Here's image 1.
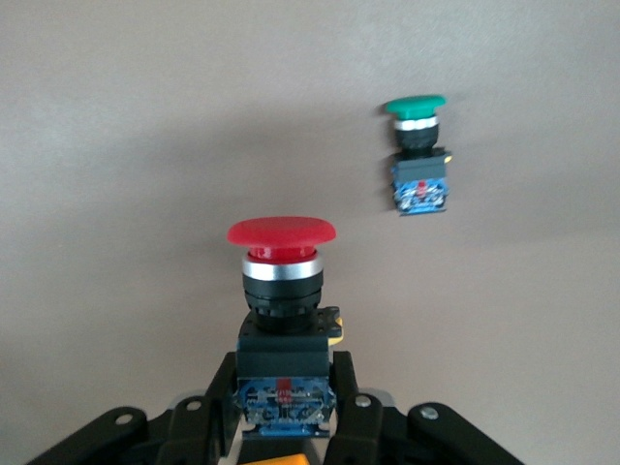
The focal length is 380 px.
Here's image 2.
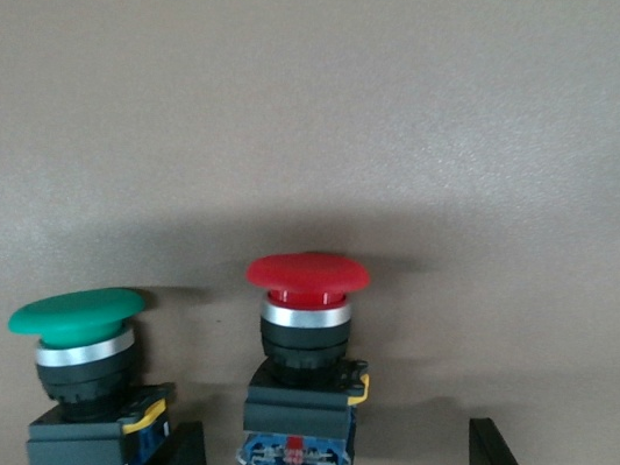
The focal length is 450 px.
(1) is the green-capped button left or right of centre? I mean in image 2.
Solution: left
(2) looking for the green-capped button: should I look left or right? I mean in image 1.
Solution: right
